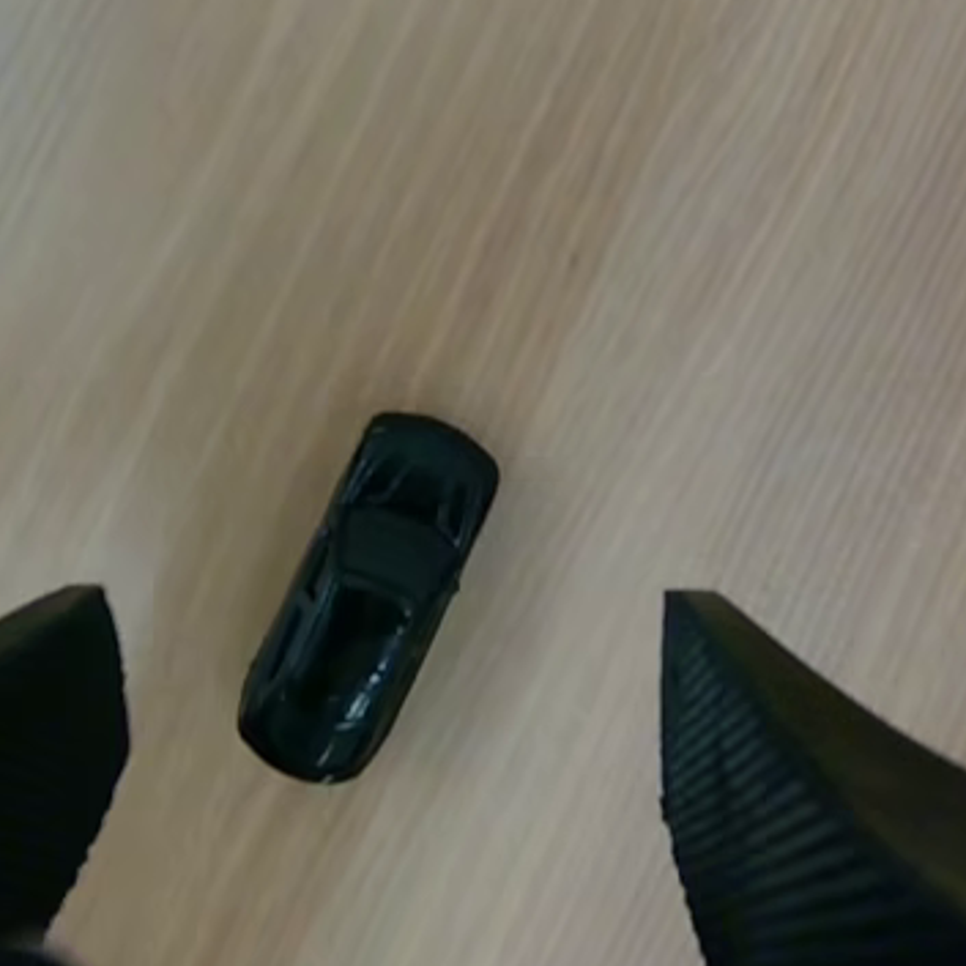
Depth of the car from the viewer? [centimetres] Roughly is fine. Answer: about 19 centimetres
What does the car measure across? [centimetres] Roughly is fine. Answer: about 3 centimetres
